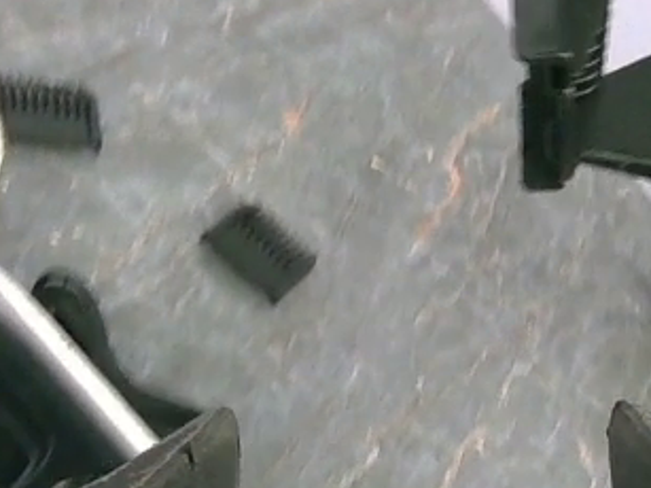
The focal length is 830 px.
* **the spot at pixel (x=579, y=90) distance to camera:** 160 mm
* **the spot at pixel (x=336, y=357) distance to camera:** 421 mm
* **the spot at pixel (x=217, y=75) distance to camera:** 503 mm
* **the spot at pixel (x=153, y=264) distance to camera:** 408 mm
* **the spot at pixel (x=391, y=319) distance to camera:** 451 mm
